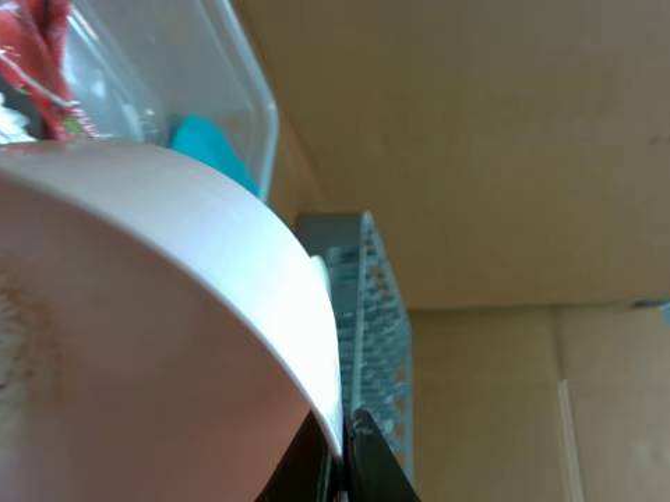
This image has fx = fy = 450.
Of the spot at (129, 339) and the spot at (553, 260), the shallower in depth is the spot at (129, 339).
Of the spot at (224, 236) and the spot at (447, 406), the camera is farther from the spot at (447, 406).
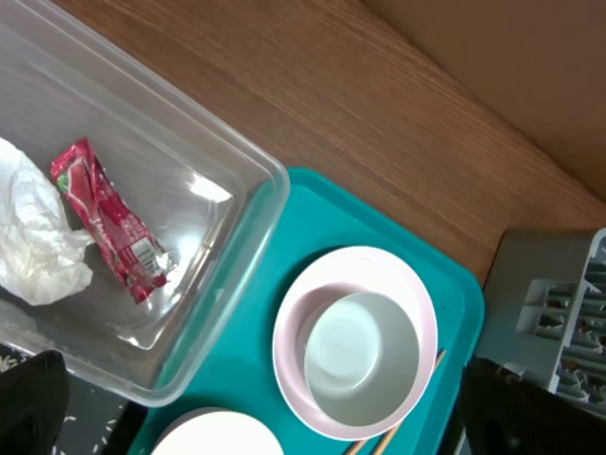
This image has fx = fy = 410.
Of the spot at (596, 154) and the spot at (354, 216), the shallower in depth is the spot at (354, 216).
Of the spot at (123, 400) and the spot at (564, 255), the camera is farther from the spot at (564, 255).
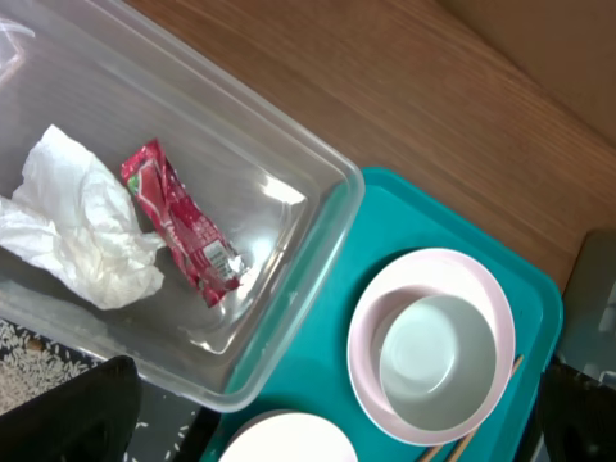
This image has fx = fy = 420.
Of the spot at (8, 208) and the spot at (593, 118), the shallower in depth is the spot at (8, 208).
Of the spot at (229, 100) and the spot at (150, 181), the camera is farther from the spot at (150, 181).
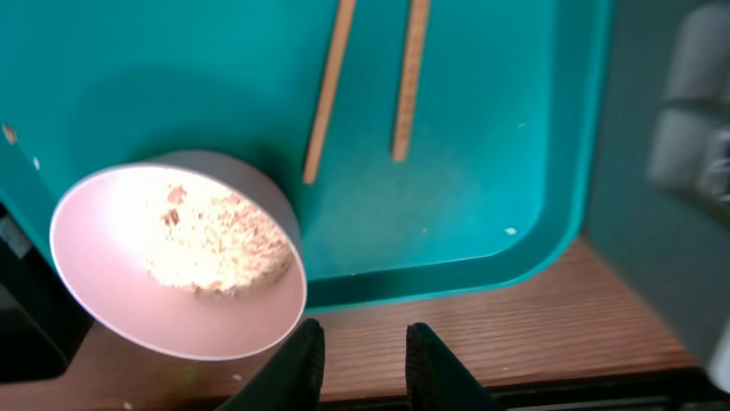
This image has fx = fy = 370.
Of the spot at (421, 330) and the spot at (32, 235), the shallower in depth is the spot at (421, 330).
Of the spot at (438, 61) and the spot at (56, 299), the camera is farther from the spot at (56, 299).
